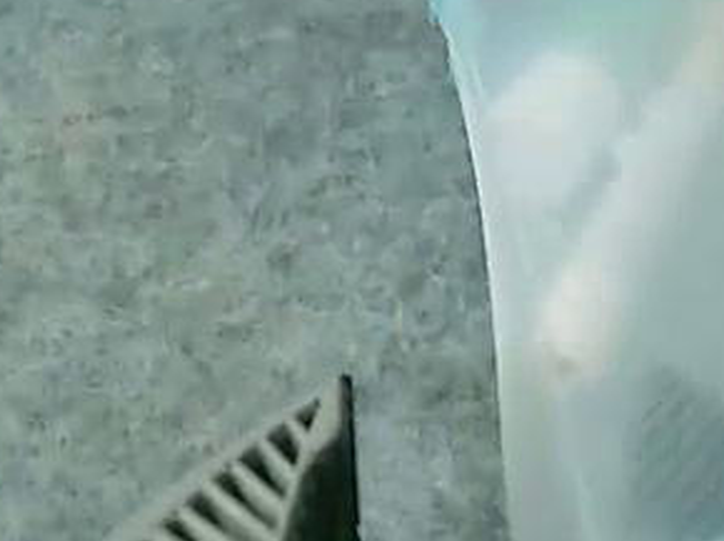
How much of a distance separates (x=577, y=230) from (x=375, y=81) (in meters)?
0.094

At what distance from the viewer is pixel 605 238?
18.4cm

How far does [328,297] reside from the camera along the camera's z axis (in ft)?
0.791

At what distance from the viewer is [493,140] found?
211 mm

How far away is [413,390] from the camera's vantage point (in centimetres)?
22.8

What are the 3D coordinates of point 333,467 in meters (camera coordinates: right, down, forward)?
(-0.003, 0.018, 0.105)

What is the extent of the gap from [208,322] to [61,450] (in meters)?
0.038

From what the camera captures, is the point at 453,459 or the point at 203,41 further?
the point at 203,41

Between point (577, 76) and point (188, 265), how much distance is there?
0.097 metres

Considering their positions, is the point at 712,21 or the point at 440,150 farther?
the point at 440,150

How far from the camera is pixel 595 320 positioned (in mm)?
177

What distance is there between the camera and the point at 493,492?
21.4 cm

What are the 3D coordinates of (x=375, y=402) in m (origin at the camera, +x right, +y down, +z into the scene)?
(0.003, 0.027, 0.228)

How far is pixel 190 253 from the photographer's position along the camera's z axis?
25.2 centimetres

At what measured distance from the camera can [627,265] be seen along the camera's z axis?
18.1 centimetres

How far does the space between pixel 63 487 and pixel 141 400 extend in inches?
0.87

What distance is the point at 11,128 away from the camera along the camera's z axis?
0.908ft

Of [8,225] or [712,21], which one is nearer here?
[712,21]

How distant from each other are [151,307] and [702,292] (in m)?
0.123

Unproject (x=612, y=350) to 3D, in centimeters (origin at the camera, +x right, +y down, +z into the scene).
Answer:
(3.9, 1.3, 17.3)

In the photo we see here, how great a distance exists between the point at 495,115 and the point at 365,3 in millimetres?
79
